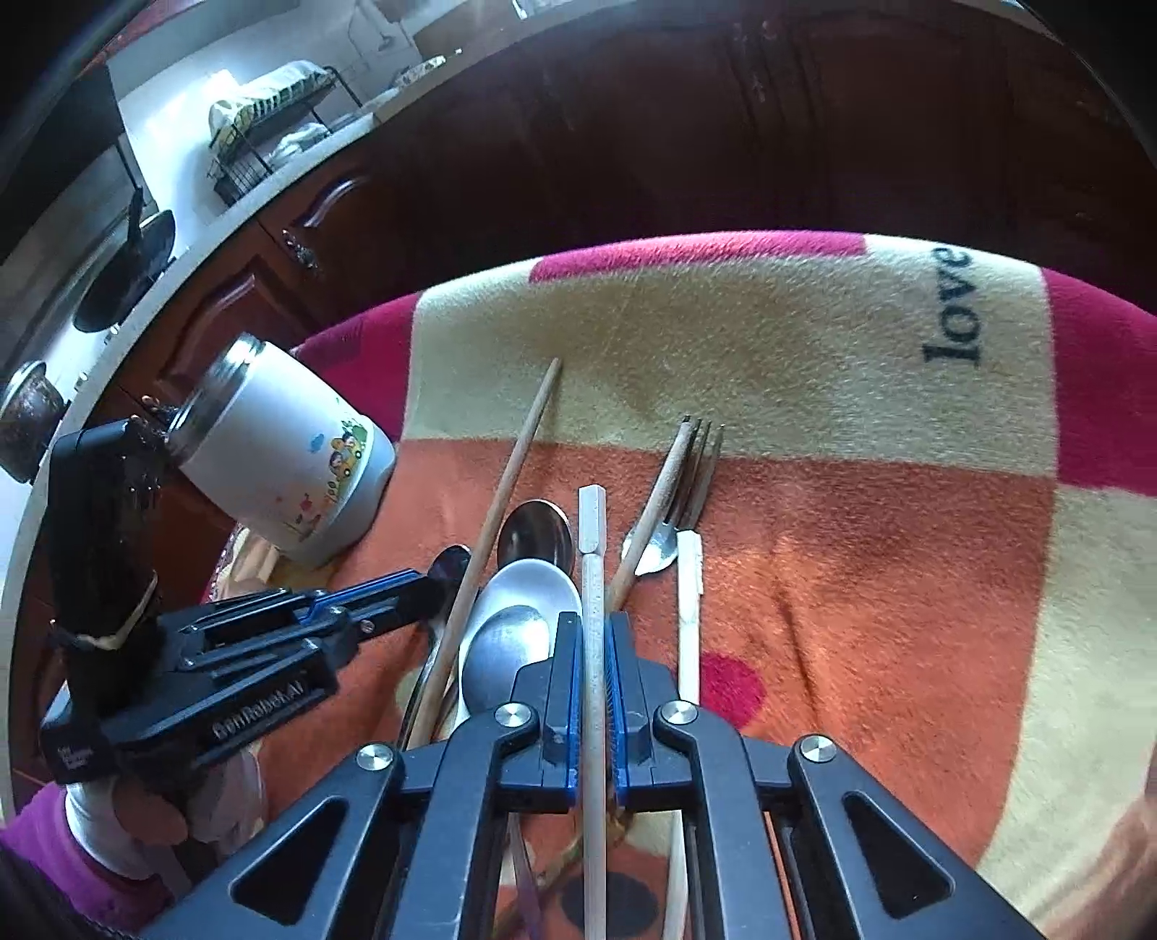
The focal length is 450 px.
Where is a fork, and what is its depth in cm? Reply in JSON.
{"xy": [696, 471], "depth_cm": 16.7}
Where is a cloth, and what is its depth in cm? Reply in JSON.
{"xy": [930, 523], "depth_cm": 11.8}
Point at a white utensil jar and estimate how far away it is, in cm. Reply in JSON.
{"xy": [262, 435], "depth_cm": 18.3}
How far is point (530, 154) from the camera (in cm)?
69.2
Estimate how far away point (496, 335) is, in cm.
22.3
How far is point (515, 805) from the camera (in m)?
0.067
